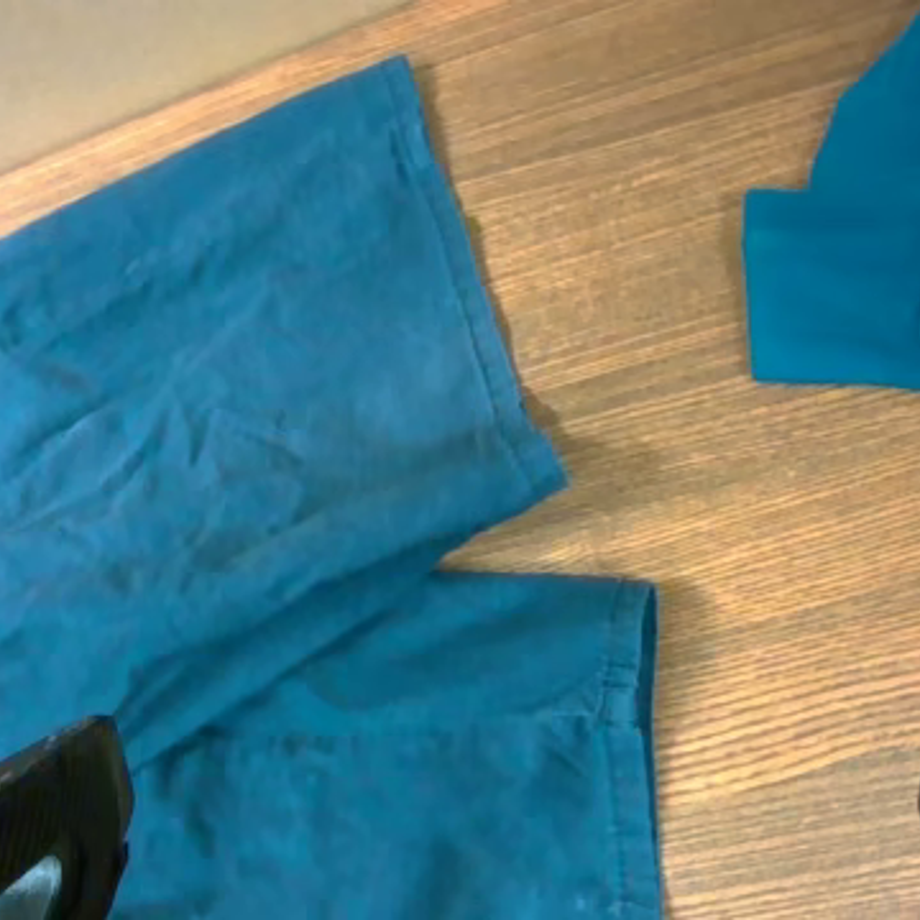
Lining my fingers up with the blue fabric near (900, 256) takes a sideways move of 12.9 centimeters right.
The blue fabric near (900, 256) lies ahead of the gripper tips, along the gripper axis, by 23.6 centimeters.
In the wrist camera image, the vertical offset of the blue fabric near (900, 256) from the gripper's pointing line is 1.2 centimeters up.
